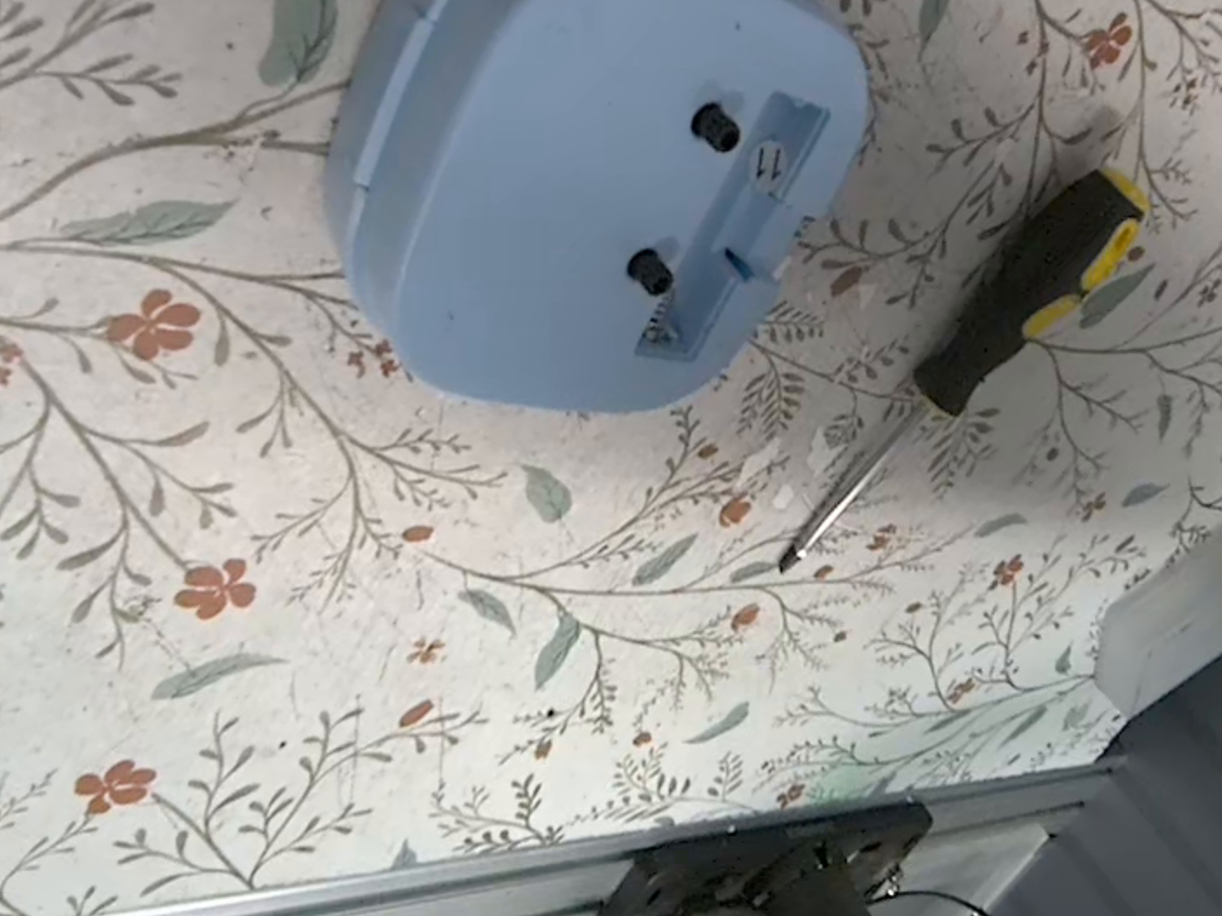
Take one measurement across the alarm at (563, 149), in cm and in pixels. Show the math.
Real size ≈ 9.2 cm
Edge pixels: (363, 38), (782, 271)
Apparent size = √((782 − 363)² + (271 − 38)²) = 479 px
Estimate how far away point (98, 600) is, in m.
0.251
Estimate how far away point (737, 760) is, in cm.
45.2
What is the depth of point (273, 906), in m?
0.349
